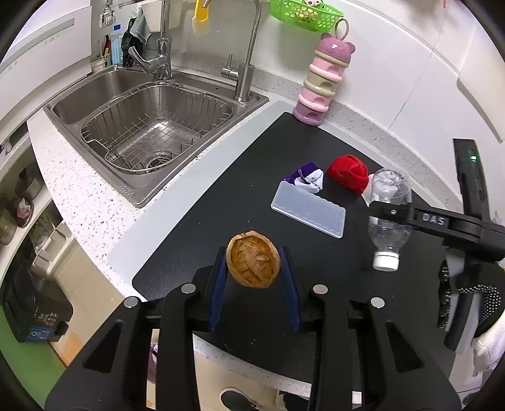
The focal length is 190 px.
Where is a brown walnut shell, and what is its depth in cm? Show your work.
Location: (253, 263)
Opposite edges: (253, 230), (253, 288)
Apparent size = 288 - 230 = 58 px
Physical size ≈ 3.6 cm
Distance from the camera = focal length · physical size / apparent size = 190 · 3.6 / 58 = 11.8 cm
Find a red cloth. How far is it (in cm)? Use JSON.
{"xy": [349, 172], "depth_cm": 27.0}
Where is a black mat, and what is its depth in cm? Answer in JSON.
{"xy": [221, 202], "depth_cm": 24.8}
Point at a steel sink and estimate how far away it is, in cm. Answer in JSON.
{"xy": [142, 126], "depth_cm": 48.1}
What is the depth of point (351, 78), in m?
0.35
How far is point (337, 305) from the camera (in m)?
0.06
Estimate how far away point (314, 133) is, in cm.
39.0
